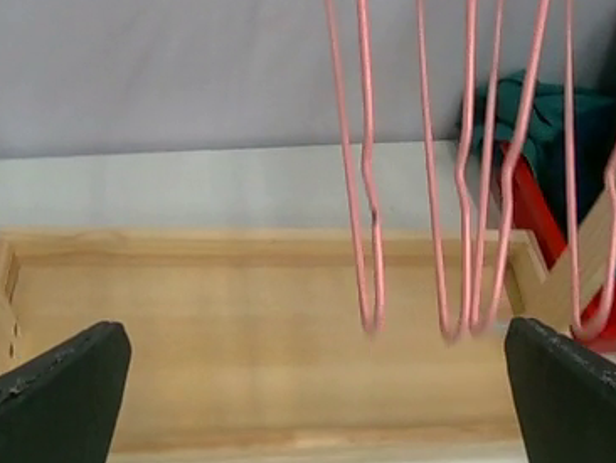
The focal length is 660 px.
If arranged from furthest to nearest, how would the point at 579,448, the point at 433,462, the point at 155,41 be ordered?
1. the point at 155,41
2. the point at 433,462
3. the point at 579,448

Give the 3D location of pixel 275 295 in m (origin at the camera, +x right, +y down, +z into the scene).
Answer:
(-0.033, 0.065, 0.682)

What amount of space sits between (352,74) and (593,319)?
0.382m

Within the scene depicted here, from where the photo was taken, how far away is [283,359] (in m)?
0.637

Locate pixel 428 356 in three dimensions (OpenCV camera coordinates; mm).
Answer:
(122, 124, 656)

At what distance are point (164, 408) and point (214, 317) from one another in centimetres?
10.5

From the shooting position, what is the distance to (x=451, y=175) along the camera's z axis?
0.838 metres

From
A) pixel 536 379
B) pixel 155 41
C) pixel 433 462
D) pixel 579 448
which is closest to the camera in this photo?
pixel 579 448

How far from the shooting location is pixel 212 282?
26.89 inches

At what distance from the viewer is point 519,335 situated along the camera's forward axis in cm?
14.2

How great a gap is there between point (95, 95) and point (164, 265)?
211 millimetres

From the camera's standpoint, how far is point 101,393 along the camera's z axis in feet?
0.430

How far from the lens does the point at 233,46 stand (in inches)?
28.39

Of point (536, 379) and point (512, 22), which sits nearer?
point (536, 379)

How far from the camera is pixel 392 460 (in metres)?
0.579

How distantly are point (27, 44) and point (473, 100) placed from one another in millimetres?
517

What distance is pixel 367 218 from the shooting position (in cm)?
77.5

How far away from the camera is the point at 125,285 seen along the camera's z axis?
0.670 metres

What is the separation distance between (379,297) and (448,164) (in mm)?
257

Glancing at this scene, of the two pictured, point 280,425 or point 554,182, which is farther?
point 554,182

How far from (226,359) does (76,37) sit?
360 mm

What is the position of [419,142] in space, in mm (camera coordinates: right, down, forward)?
(149, -119, 869)

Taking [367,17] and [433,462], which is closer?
[433,462]
